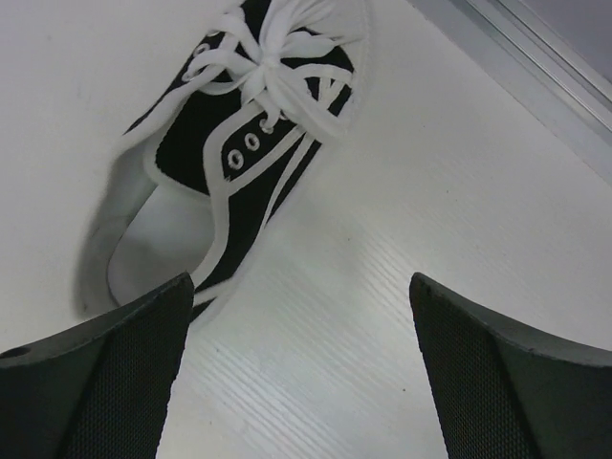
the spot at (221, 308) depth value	0.244 m
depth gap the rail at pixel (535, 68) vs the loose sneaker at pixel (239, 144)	0.080 m
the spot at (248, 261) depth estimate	0.246 m
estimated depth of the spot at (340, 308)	0.246 m
